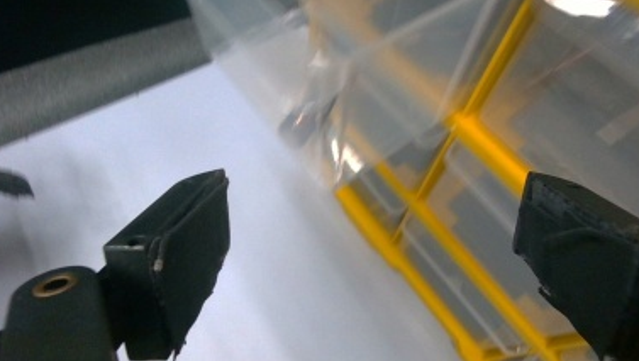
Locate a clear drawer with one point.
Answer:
(375,97)

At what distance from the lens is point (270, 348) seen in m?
0.33

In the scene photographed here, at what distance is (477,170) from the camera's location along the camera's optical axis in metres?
0.19

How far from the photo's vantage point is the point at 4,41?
1098 millimetres

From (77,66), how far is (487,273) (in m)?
1.48

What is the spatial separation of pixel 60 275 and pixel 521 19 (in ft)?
0.52

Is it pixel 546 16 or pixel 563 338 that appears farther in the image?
pixel 563 338

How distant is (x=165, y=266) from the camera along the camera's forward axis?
0.218 feet

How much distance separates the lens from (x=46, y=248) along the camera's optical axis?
371 millimetres

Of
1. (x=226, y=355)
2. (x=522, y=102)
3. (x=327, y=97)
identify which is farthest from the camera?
(x=226, y=355)

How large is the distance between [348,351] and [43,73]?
1409 millimetres

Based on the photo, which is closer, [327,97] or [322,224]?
[327,97]

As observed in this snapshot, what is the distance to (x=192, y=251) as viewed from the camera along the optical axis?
0.08 metres

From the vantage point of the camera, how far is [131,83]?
1.29m

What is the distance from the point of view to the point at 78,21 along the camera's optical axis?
116.0cm

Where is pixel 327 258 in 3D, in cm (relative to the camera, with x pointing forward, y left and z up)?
(37.1, -0.9, -7.8)

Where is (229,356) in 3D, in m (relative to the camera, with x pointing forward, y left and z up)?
(0.327, 0.078, -0.154)

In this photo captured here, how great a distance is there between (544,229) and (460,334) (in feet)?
0.89
